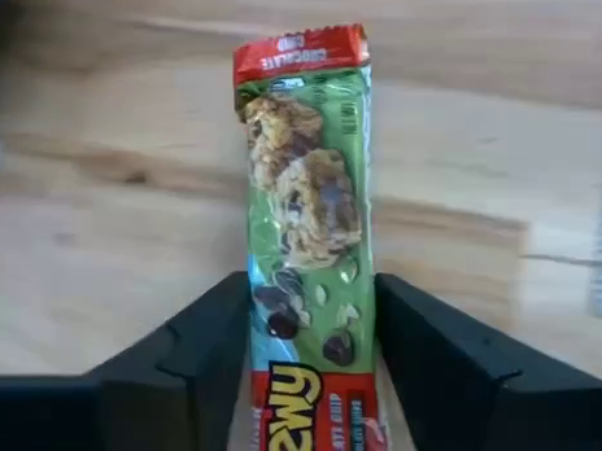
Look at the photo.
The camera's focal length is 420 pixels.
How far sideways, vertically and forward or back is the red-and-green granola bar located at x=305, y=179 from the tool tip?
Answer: 0.5 centimetres left, 3.3 centimetres up, 1.0 centimetres back
